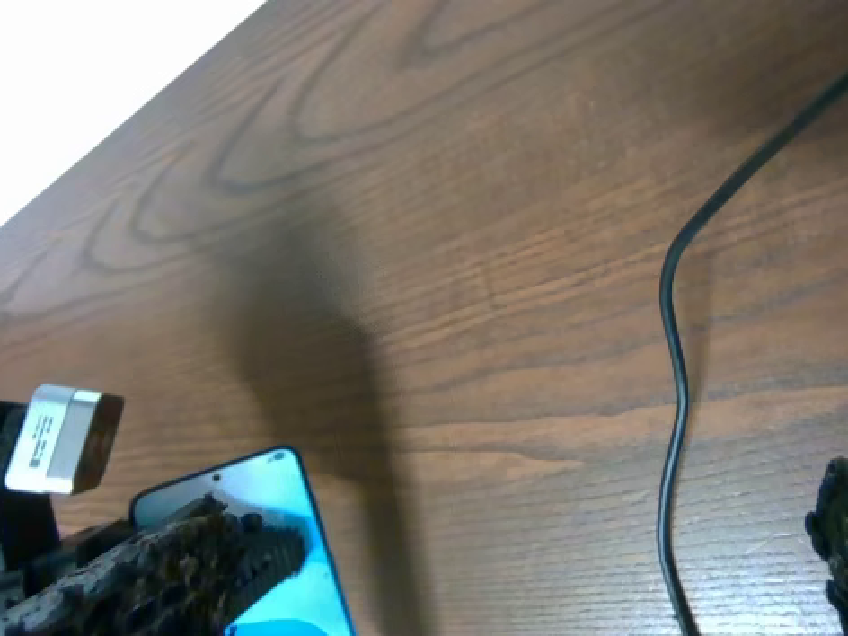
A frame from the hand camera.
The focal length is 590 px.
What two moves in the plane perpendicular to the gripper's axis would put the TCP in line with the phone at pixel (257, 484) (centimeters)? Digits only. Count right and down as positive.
(-11.6, 11.3)

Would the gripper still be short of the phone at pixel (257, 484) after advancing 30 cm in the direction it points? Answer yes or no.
No.

